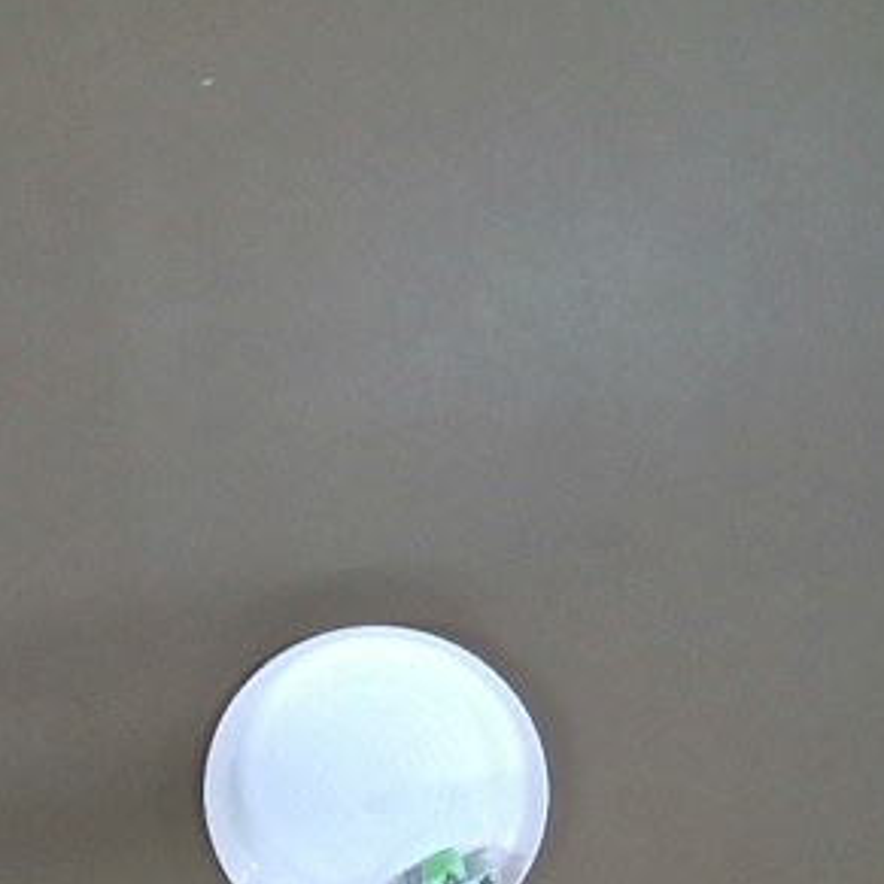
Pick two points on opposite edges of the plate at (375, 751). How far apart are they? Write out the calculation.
True size: about 18.5 cm
Opposite edges: (205, 792), (548, 792)
Size in pixels = 548 - 205 = 343 px
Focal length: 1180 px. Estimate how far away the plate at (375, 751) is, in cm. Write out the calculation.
Distance = focal length * true size / size in pixels = 1180 * 18.5 / 343 = 63.6 cm
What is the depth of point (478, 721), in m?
0.635
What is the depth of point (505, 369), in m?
0.616
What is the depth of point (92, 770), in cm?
64.9
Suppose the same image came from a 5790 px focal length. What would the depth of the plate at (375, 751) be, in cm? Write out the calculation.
Distance = focal length * true size / size in pixels = 5790 * 18.5 / 343 = 312.3 cm
